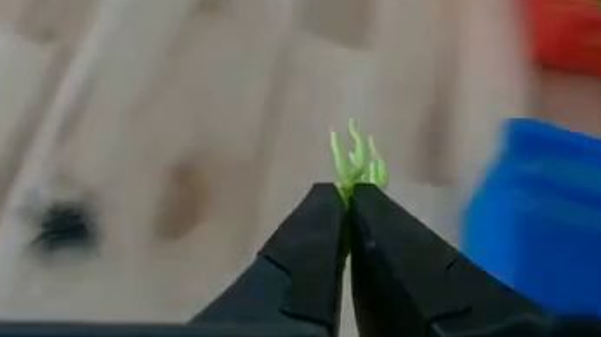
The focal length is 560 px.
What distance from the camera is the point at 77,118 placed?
0.24m

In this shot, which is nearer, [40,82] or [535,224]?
[40,82]

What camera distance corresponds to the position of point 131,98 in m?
0.24

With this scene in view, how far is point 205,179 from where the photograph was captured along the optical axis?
0.24 meters

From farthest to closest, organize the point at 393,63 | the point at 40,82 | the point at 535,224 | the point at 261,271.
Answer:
the point at 393,63
the point at 535,224
the point at 40,82
the point at 261,271

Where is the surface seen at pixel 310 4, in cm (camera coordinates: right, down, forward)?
(0.5, -8.6, 28.6)

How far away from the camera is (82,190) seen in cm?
22.6

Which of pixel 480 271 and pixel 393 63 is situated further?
pixel 393 63

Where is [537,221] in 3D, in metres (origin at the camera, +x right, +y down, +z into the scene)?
(0.108, 0.024, 0.259)

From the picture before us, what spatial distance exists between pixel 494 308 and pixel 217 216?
17.9cm

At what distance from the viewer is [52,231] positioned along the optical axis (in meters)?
0.22

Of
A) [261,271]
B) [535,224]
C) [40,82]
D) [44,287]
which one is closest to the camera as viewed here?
[261,271]

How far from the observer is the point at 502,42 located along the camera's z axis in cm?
30.3

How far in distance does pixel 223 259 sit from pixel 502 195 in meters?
0.11

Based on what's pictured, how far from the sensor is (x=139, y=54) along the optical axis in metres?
0.25

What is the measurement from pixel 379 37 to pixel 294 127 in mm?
72

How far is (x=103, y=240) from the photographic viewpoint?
0.721 ft

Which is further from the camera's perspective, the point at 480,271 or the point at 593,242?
the point at 593,242

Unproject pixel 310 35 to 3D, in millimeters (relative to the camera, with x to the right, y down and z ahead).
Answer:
(5, -67, 278)

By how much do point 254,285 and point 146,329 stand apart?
3.1 cm

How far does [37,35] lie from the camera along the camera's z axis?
247mm

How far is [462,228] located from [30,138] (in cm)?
18.9

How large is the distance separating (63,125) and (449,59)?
19.0 cm
